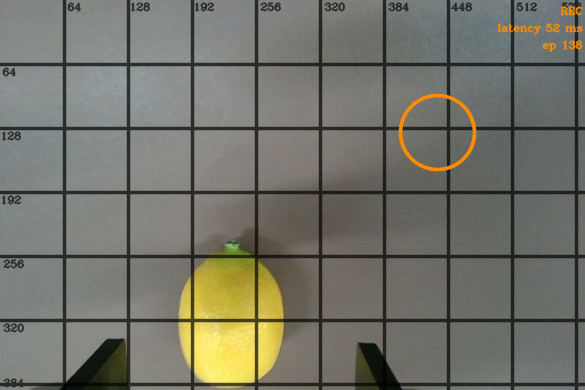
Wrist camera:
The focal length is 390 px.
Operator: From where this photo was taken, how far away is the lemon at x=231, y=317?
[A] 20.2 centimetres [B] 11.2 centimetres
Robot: [A]
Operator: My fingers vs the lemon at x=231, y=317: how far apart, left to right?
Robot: 0.8 centimetres left
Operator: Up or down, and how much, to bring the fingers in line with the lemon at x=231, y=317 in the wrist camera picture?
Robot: 0.6 centimetres up
